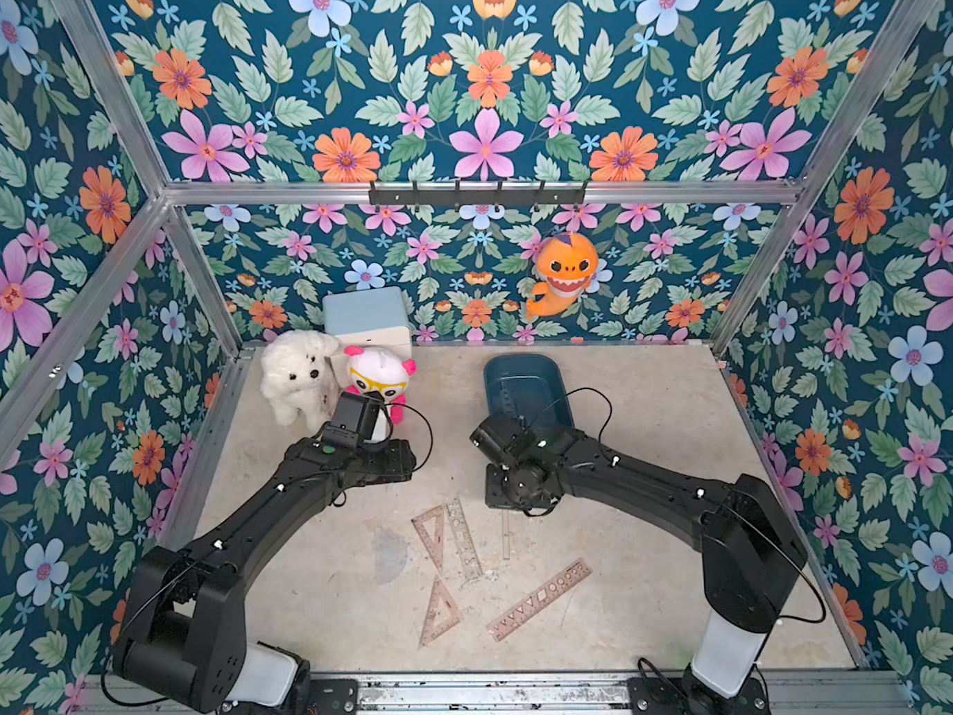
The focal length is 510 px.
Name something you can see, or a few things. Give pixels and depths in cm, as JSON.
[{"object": "pink long straight ruler", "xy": [560, 584], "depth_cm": 87.2}, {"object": "clear ruler", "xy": [467, 557], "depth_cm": 90.1}, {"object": "pink triangle ruler", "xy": [440, 511], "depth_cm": 95.3}, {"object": "orange shark plush toy", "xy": [566, 264], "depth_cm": 98.4}, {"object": "black hook rail", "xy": [534, 194], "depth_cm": 93.4}]
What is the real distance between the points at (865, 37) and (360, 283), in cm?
95.9
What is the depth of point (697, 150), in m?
0.908
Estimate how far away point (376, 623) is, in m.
0.837
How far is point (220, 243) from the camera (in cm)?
105.4
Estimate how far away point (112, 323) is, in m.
0.852
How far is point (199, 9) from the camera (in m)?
0.742
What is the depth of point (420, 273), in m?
1.123
